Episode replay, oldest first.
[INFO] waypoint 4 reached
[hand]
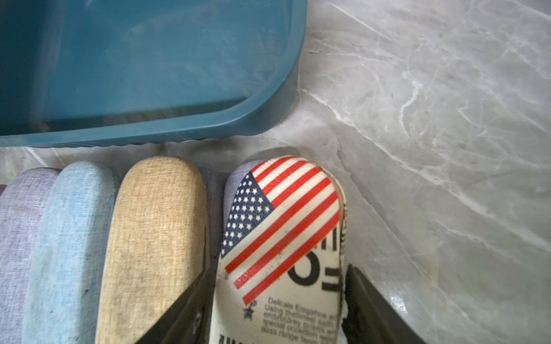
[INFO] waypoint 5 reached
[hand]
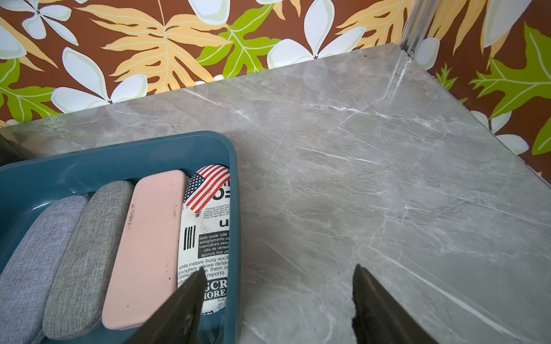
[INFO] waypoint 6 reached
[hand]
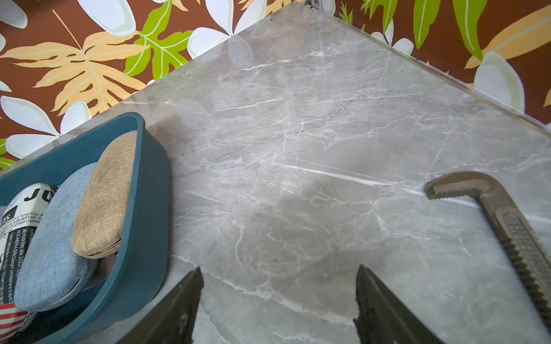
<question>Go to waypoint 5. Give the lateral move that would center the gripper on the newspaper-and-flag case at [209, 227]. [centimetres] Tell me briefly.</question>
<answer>Approximately 7.5 centimeters to the left.</answer>
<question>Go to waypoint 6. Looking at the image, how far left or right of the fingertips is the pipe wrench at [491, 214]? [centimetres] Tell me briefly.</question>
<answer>17.4 centimeters to the right, approximately.</answer>
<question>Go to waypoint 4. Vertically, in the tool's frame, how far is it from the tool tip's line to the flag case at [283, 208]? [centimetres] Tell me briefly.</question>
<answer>Estimate: 3.5 centimeters up.</answer>
